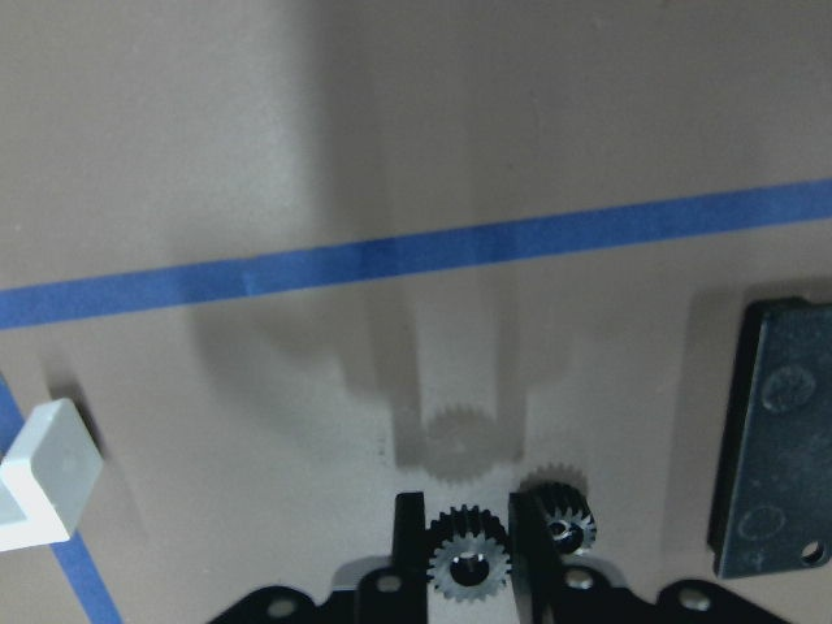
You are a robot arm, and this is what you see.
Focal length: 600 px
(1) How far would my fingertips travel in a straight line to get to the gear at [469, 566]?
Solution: 0.9 cm.
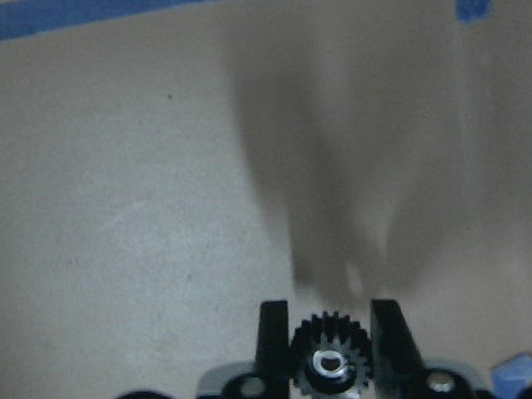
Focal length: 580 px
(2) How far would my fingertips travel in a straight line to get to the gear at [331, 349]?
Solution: 2.1 cm.
